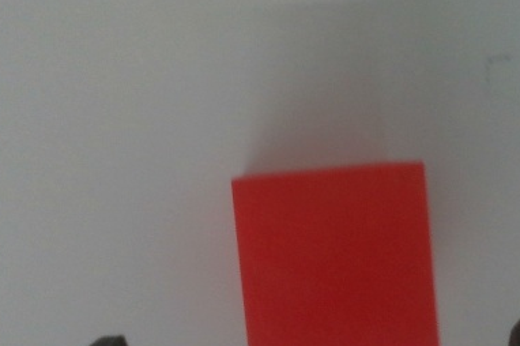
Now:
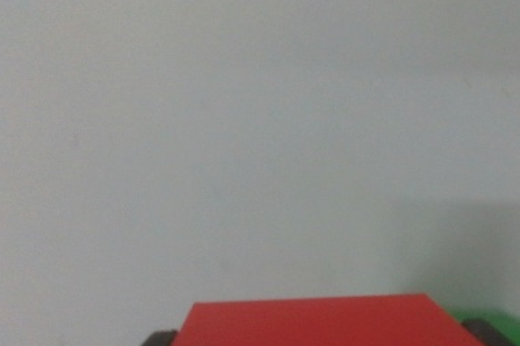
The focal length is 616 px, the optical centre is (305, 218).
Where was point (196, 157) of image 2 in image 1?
out of view
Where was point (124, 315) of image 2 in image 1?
out of view
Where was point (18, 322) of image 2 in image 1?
out of view
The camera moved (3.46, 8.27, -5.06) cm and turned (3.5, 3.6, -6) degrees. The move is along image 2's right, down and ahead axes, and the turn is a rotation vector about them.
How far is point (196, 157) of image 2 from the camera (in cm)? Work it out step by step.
In image 1: out of view, so can't triangulate
Estimated depth ≈ 26.1 cm
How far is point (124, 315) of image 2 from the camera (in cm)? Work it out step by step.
In image 1: out of view, so can't triangulate
Estimated depth ≈ 25.7 cm
